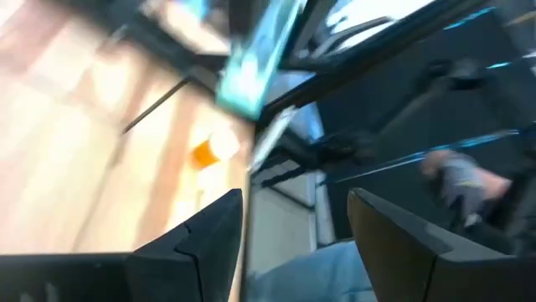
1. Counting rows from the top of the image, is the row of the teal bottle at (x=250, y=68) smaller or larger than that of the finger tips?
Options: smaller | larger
smaller
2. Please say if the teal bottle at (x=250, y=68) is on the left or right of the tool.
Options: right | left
left
